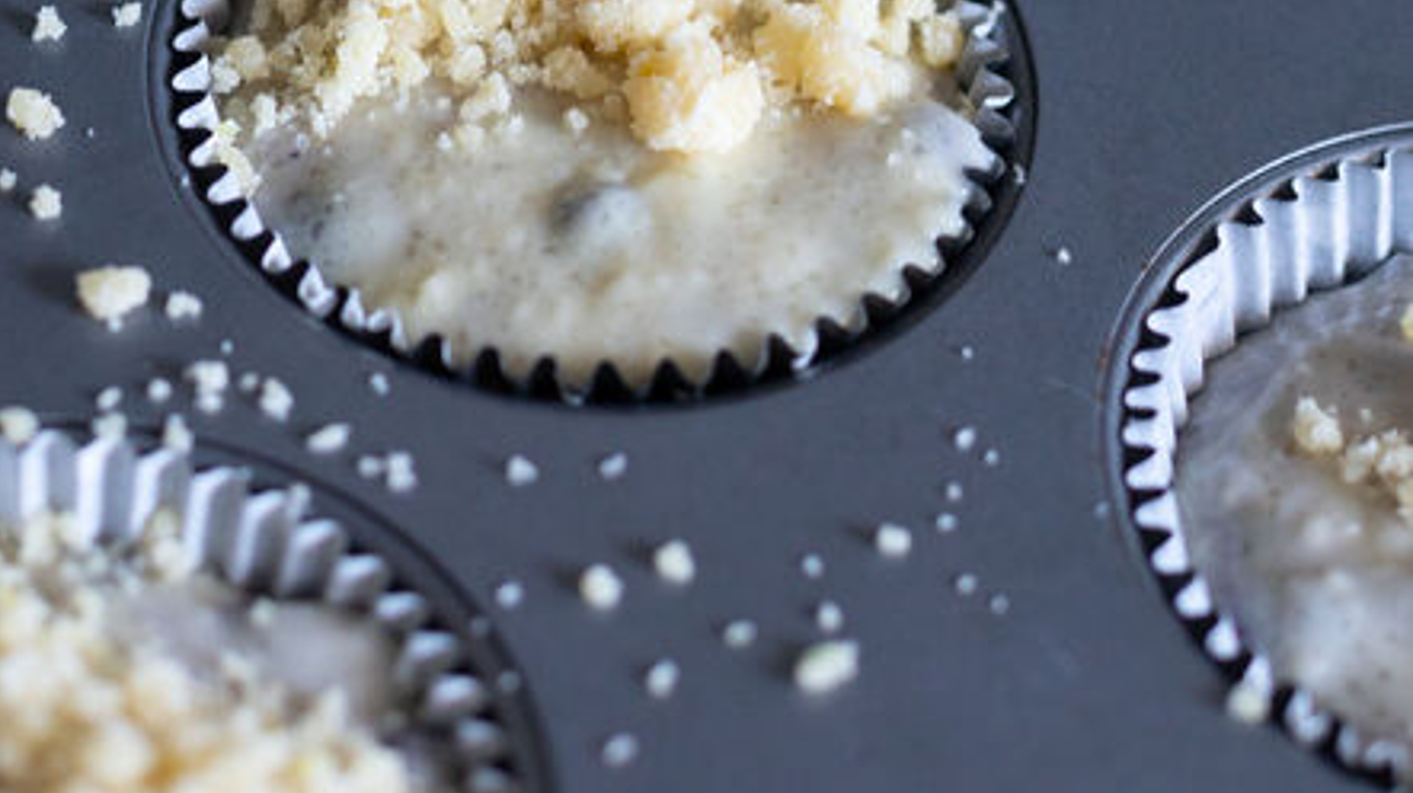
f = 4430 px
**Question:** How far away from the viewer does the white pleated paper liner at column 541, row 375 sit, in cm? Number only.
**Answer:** 34.0

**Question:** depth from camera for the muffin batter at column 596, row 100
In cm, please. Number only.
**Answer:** 35.9

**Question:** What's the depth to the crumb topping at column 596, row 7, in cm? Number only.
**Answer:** 35.7

